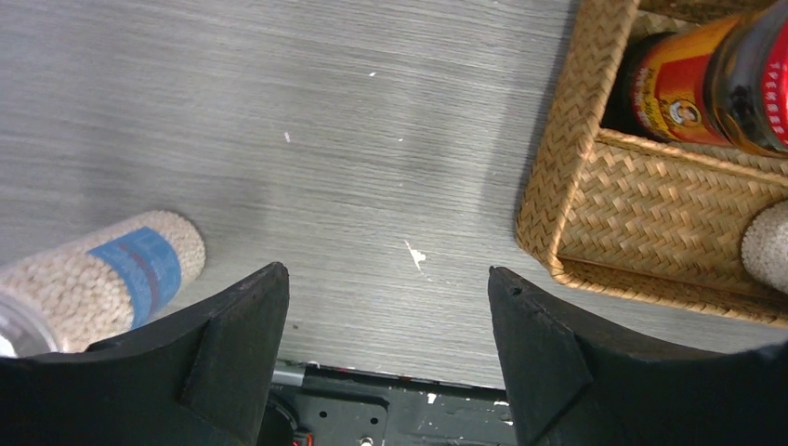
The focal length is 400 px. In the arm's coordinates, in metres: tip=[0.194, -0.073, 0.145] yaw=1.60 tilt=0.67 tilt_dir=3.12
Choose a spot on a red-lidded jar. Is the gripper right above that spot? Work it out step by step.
Red-lidded jar: at (702, 81)
Where the gripper would land: (381, 211)
Error right in the picture ≈ 0.135 m
Error up in the picture ≈ 0.074 m
Picture right, in the arm's axes = (cos(yaw), sin(yaw)) = (cos(1.60), sin(1.60)) = (-0.029, 1.000)
Picture up, in the arm's axes = (-sin(yaw), cos(yaw)) = (-1.000, -0.029)
Move = error right × picture right + error up × picture up = 0.135 × (-0.029, 1.000) + 0.074 × (-1.000, -0.029) = (-0.078, 0.133) m
Goal = tip + move = (0.194, -0.073) + (-0.078, 0.133) = (0.116, 0.060) m
Distance to move = √((-0.078)² + 0.133²) = 0.154 m
Lined up (within 0.02 m)? 0.154 ≥ 0.02, so no
